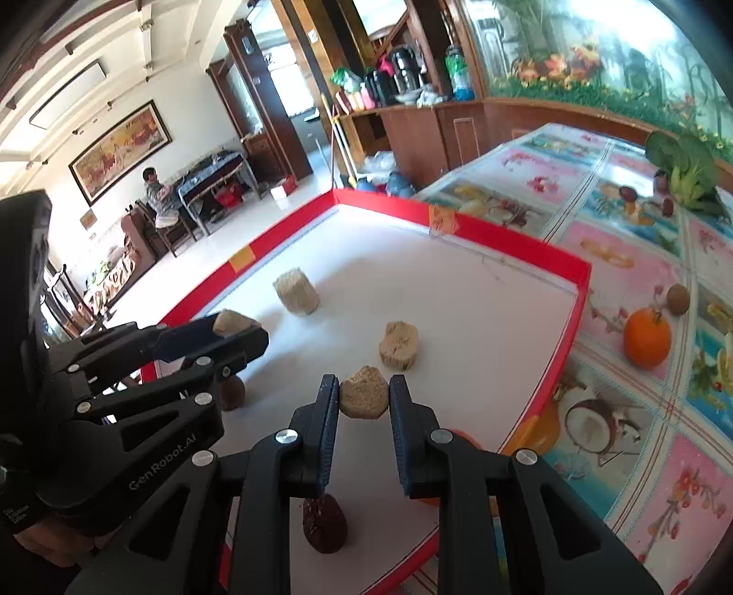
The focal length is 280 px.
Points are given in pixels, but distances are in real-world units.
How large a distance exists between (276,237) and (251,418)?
178 millimetres

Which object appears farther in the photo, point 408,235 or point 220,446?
point 408,235

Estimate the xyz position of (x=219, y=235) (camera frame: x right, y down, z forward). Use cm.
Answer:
(-160.1, -82.6, 279.0)

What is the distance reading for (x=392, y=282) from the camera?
0.654 ft

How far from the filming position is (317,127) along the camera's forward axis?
3.76 metres

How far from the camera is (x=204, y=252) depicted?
2613 mm

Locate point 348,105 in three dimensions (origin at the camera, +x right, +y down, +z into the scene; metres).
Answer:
(-0.095, -1.339, 1.502)

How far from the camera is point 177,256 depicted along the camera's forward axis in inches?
114.93

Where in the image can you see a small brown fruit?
(678,299)

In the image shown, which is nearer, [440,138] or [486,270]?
[486,270]

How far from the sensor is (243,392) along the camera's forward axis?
0.499 ft

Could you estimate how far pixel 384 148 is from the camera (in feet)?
6.01

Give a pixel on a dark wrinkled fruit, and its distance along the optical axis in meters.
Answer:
(324, 522), 0.093 meters

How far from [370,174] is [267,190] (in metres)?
2.31

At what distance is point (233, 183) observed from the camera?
3.35 metres

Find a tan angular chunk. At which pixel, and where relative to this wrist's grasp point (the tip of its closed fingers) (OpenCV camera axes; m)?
(364, 397), offset (0.000, 0.000, -0.017)

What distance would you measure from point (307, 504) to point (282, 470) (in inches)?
2.15

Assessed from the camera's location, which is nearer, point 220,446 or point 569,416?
point 569,416

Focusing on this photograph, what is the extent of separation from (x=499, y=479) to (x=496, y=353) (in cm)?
9.1

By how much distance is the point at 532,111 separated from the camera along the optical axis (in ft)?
2.68
